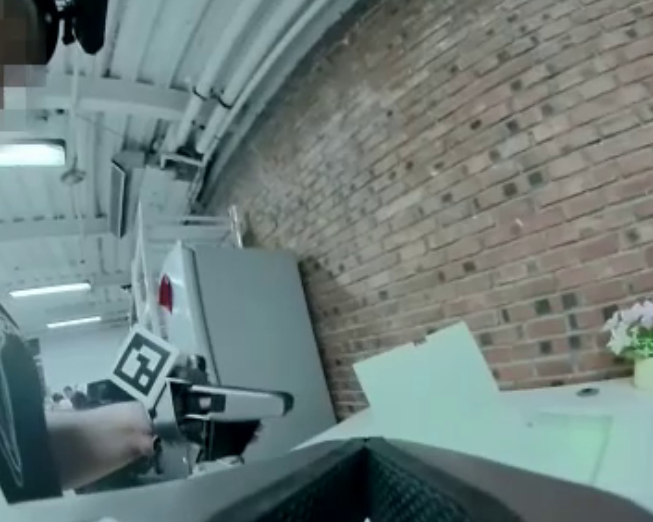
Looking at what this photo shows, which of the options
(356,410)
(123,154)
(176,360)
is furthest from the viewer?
(123,154)

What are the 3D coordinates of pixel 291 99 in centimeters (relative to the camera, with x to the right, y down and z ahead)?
(-21.5, -93.6, 154.6)

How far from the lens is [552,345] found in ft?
2.00

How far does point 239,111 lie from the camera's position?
1923 mm

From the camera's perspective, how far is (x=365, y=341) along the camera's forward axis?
114.8 centimetres

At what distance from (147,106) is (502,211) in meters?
2.14

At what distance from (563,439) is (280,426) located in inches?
39.47

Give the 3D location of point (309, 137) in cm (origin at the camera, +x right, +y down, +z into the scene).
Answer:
(-9.2, -63.2, 141.4)

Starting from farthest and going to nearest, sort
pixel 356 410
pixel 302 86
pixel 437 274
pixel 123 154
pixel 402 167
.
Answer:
pixel 123 154
pixel 302 86
pixel 356 410
pixel 402 167
pixel 437 274

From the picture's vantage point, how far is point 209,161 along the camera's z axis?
2.43 meters

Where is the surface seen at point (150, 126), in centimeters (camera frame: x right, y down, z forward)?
(-142.9, -111.0, 205.8)

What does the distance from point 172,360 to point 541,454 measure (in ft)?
1.97

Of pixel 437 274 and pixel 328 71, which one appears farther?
pixel 328 71

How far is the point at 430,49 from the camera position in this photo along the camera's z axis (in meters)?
0.89

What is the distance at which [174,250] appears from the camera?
3.568 ft

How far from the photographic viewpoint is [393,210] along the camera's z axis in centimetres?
103.7

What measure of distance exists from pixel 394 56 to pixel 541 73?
0.59m

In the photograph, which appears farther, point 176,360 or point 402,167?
point 402,167

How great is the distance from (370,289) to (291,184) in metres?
0.77

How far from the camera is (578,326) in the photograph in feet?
1.84

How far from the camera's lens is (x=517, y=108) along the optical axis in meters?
0.69

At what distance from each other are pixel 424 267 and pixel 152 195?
250.9 cm

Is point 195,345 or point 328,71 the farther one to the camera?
point 328,71
